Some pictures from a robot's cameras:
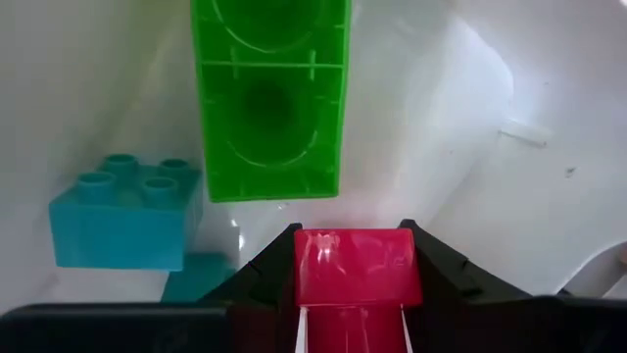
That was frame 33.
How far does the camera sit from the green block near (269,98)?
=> about 0.081 m
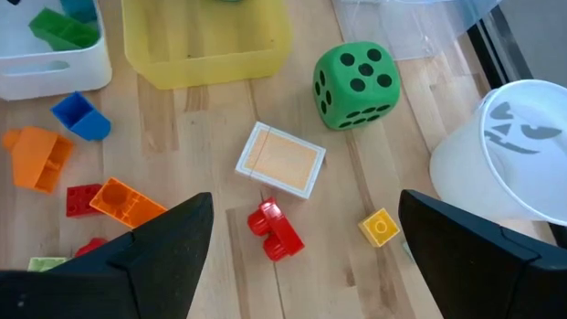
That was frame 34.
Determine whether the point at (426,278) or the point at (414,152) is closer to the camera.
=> the point at (426,278)
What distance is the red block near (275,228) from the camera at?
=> about 0.315 m
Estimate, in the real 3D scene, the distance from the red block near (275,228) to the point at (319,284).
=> about 0.084 m
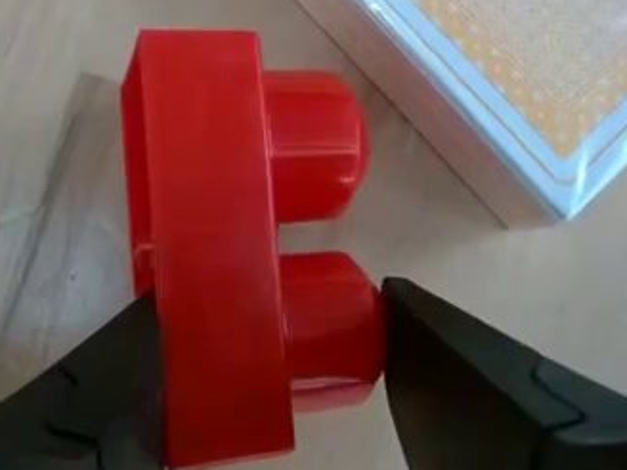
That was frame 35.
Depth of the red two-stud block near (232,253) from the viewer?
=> about 0.090 m
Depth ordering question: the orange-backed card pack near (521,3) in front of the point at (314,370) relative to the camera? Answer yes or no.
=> no
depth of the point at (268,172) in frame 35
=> about 0.093 m
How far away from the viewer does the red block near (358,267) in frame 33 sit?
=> about 0.078 m
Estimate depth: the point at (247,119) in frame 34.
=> about 0.379 m
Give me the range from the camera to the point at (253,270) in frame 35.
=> about 0.090 m
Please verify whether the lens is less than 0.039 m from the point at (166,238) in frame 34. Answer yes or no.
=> no
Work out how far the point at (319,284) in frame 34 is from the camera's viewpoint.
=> about 0.332 m
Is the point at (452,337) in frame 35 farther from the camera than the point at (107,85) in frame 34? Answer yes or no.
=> no
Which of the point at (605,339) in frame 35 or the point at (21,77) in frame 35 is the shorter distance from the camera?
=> the point at (21,77) in frame 35
